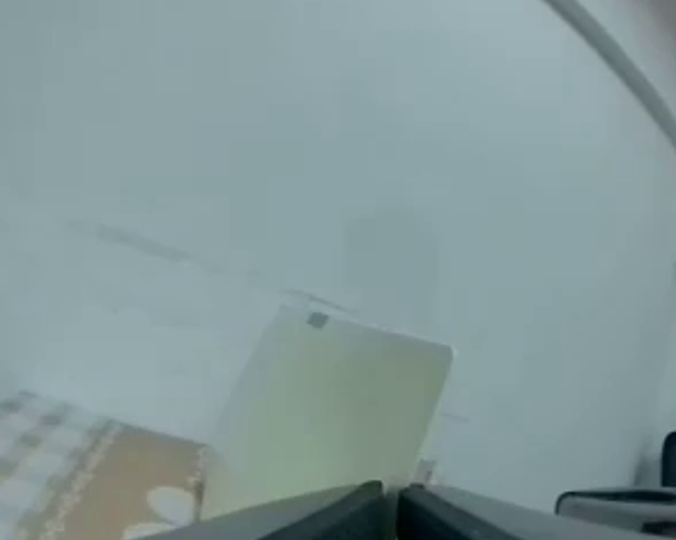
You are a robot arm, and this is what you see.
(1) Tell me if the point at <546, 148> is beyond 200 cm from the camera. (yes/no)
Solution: No
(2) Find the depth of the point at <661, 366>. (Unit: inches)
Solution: 35.9 in or so.
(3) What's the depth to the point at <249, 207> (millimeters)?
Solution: Close to 572 mm.
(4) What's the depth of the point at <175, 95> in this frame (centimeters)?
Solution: Approximately 55.0 cm.
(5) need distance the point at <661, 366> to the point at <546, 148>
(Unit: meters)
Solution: It comes to 0.937 m.
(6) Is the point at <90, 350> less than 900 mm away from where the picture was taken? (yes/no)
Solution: Yes
